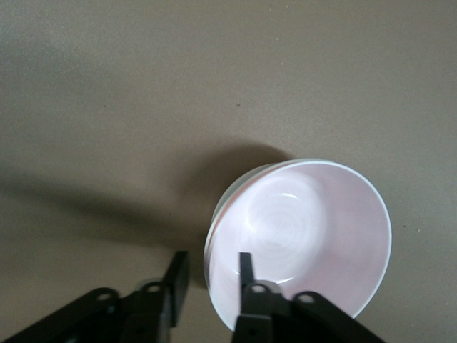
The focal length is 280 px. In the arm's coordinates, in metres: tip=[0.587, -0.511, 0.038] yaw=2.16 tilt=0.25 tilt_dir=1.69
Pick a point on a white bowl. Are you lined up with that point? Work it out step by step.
White bowl: pixel (310, 218)
Going straight down, the gripper lands at: (213, 279)
Error right in the image ≈ 0.074 m
Error up in the image ≈ 0.023 m
Image right, in the arm's axes = (cos(yaw), sin(yaw)) = (cos(2.16), sin(2.16)) = (-0.556, 0.831)
Image up, in the arm's axes = (-sin(yaw), cos(yaw)) = (-0.831, -0.556)
Move = error right × image right + error up × image up = 0.074 × (-0.556, 0.831) + 0.023 × (-0.831, -0.556) = (-0.060, 0.049) m
Goal = tip + move = (0.587, -0.511) + (-0.060, 0.049) = (0.527, -0.462) m
Length of the move = √((-0.060)² + 0.049²) = 0.077 m
Lined up (within 0.02 m)? 0.077 ≥ 0.02, so no
